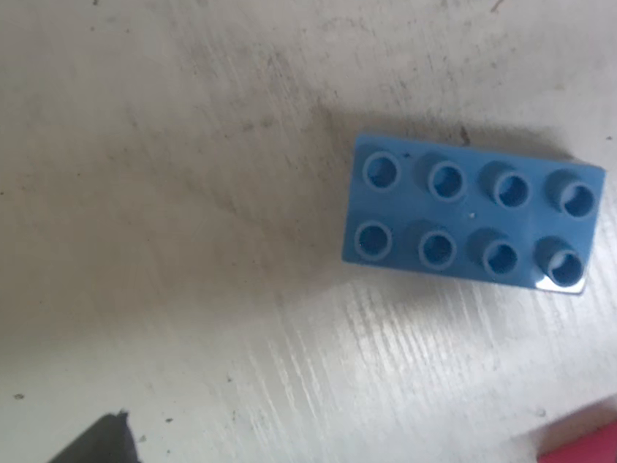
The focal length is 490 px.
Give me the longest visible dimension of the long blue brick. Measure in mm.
63

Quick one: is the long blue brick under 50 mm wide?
Yes

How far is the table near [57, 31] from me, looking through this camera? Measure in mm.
138

